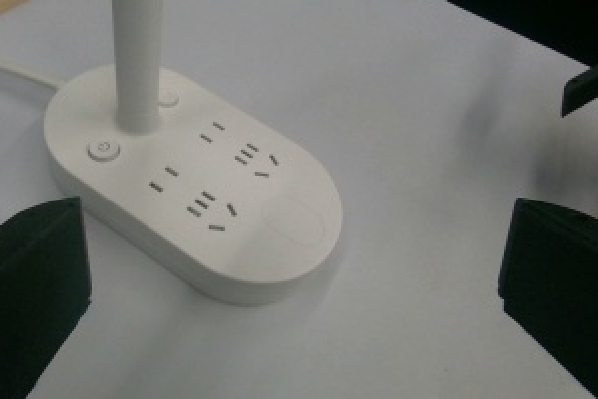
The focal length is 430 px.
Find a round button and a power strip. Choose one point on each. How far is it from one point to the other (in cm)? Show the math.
Round button: at (104, 148), depth ≈ 22.8 cm
Power strip: at (210, 190), depth ≈ 22.8 cm
Gap in the image plane ≈ 6.0 cm
Depth gap = 22.8 - 22.8 = 0.0 cm
Total distance = sqrt(gap in the image plane^2 + depth gap^2) = sqrt(6.0^2 + 0.0^2) = 6.0 cm
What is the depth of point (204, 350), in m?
0.21
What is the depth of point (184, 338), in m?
0.21
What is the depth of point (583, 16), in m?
0.51
